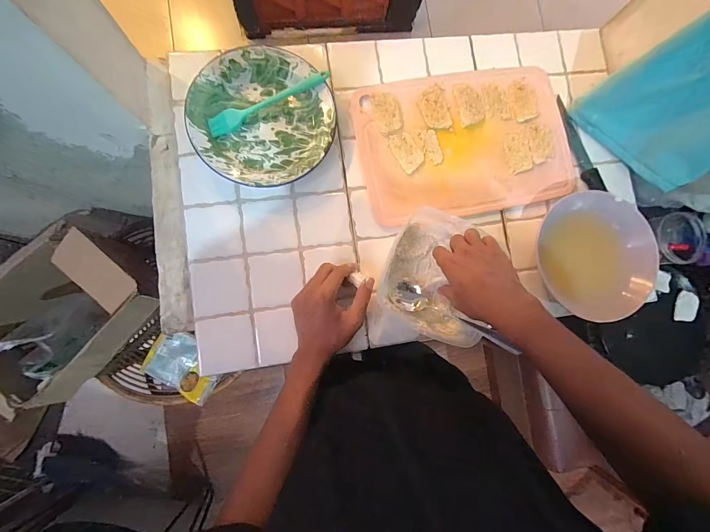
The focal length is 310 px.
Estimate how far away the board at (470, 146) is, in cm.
51.5
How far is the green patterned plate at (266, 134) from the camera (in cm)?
47.7
